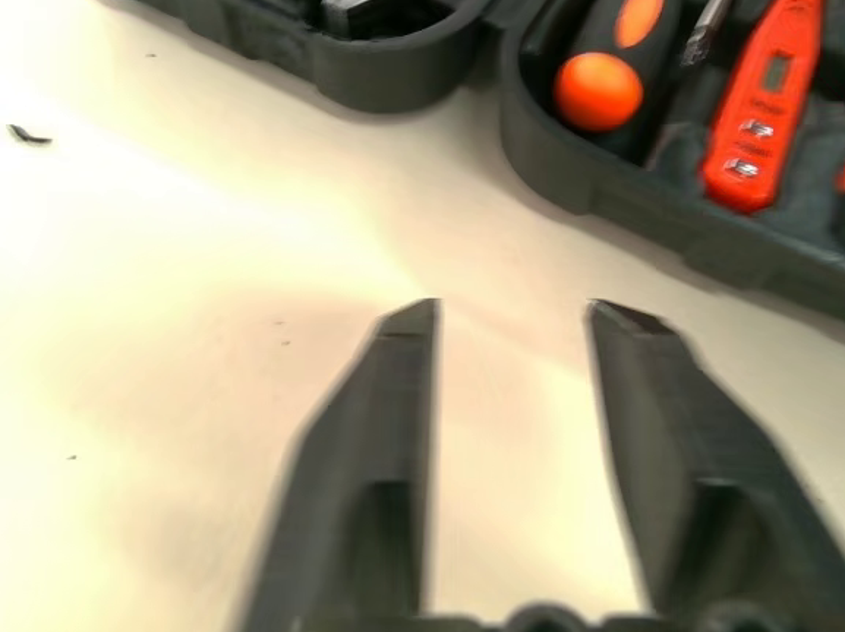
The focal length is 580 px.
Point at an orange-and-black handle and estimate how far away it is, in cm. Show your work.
Pixel: (620, 50)
Endpoints: (591, 7), (670, 47)
Size in the image = sqrt((670 - 591)^2 + (47 - 7)^2) = 89 px
Actual size ≈ 2.3 cm
Depth = focal length * actual size / size in the image = 580 * 2.3 / 89 = 15.0 cm
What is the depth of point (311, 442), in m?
0.075
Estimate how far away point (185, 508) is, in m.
0.114
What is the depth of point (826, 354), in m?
0.137
